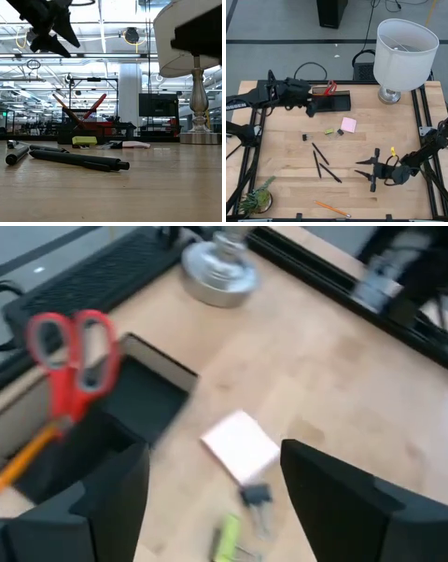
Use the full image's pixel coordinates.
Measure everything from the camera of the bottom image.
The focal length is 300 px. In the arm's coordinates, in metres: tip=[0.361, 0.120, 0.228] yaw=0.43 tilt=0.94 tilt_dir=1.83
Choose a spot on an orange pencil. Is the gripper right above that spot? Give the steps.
Orange pencil: at (24, 459)
Where the gripper would land: (143, 539)
Gap right in the picture ≈ -0.125 m
Gap up in the picture ≈ 0.065 m
Picture right, in the arm's axes = (cos(yaw), sin(yaw)) = (cos(0.43), sin(0.43)) = (0.909, 0.417)
Picture up, in the arm's axes = (-sin(yaw), cos(yaw)) = (-0.417, 0.909)
Move = gap right × picture right + gap up × picture up = -0.125 × (0.909, 0.417) + 0.065 × (-0.417, 0.909) = (-0.141, 0.007) m
Target = tip + move = (0.361, 0.120) + (-0.141, 0.007) = (0.220, 0.127) m
Distance to move = √((-0.141)² + 0.007²) = 0.141 m
Lined up (within 0.02 m)? 0.141 ≥ 0.02, so no
